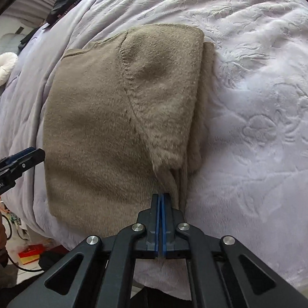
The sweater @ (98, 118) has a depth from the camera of one hundred forty-four millimetres.
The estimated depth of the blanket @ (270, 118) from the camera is one hundred seven millimetres.
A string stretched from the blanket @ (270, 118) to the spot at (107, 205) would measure one hundred eighty-nine millimetres.
